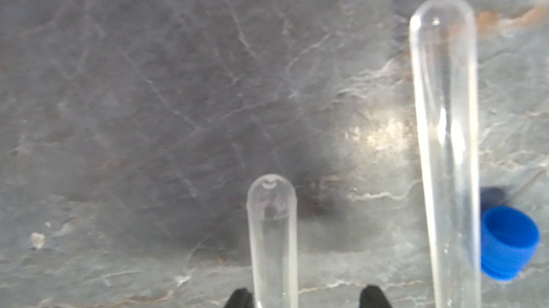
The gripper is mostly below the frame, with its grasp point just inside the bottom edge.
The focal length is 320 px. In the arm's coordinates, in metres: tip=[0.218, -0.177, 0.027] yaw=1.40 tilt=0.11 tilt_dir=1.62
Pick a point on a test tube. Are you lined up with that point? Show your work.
Test tube: pixel (443, 22)
Spot straight below the gripper: (296, 270)
Error right in the image ≈ 0.033 m
Error up in the image ≈ 0.076 m
Image right, in the arm's axes = (cos(yaw), sin(yaw)) = (cos(1.40), sin(1.40)) = (0.170, 0.985)
Image up, in the arm's axes = (-sin(yaw), cos(yaw)) = (-0.985, 0.170)
Move = error right * image right + error up * image up = 0.033 * (0.170, 0.985) + 0.076 * (-0.985, 0.170) = (-0.069, 0.045) m
New position = tip + move = (0.218, -0.177) + (-0.069, 0.045) = (0.149, -0.132) m
Distance to move = sqrt((-0.069)^2 + 0.045^2) = 0.082 m
Lined up (within 0.02 m)? 0.082 >= 0.02, so no
